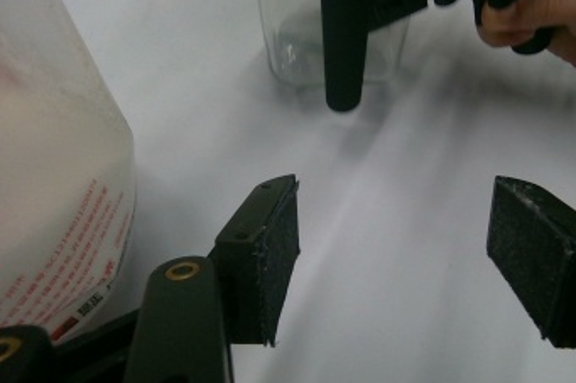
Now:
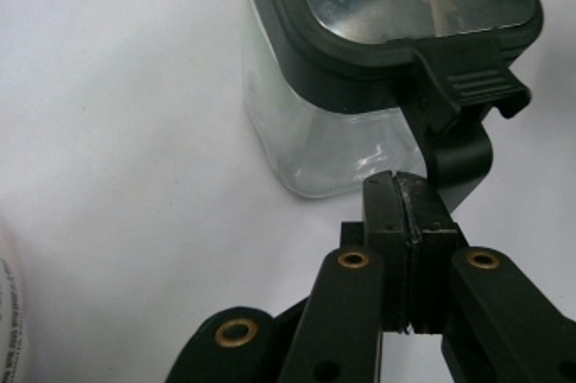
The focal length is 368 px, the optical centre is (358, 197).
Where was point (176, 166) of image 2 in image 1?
[227, 111]
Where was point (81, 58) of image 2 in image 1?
[157, 34]
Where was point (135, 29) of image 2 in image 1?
[195, 16]
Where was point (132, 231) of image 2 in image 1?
[197, 153]
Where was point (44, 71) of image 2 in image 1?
[132, 42]
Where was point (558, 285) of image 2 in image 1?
hidden
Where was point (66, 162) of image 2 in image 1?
[149, 104]
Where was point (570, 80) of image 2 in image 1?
[531, 67]
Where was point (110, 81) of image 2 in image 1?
[178, 51]
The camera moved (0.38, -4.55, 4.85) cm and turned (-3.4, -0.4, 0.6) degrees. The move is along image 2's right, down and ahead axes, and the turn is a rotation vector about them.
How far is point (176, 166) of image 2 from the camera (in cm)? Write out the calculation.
Same point in image 1: (227, 111)
Lens distortion: small
Without the rotation = (227, 111) rotated by (3.4, 0.4, -0.6) degrees = (227, 89)
Shift in y = 89 - 166 = -77 px
Pixels from centre = 89 - 197 = -108 px
Depth = (focal length × move down - pixels from centre × move ahead) / shift = (368 × (-4.55) - (-108) × 4.85) / (-77) = (-1674.4 - (-523.8)) / (-77) = -1150.6 / (-77) = 14.9 cm
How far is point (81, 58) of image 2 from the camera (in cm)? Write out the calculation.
Same point in image 1: (157, 34)
Lens distortion: small
Without the rotation = (157, 34) rotated by (3.4, 0.4, -0.6) degrees = (153, 10)
Shift in x = 153 - 81 = 72 px
Pixels from centre = 153 - 358 = -205 px
Depth = (focal length × move right - pixels from centre × move ahead) / shift = (368 × 0.38 - (-205) × 4.85) / 72 = (139.84 - (-994.25)) / 72 = 1134.09 / 72 = 15.8 cm
